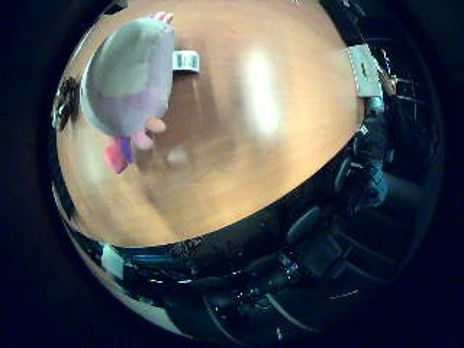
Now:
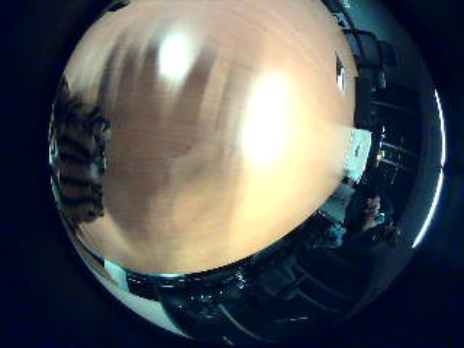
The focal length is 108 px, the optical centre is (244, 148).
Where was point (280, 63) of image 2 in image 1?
out of view
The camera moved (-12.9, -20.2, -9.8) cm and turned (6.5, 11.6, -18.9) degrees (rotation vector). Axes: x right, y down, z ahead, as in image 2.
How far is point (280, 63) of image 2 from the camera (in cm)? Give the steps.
Match in image 1: out of view, so can't triangulate
Estimated depth ≈ 13.3 cm
